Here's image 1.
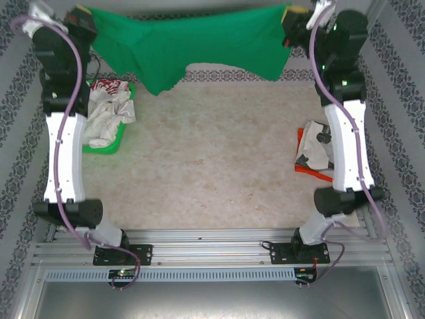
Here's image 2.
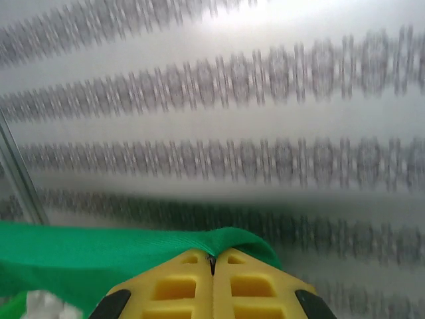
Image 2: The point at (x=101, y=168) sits 24.3 in from the camera.
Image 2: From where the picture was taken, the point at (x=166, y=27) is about 16.6 in away.
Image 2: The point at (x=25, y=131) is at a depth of 27.2 in.
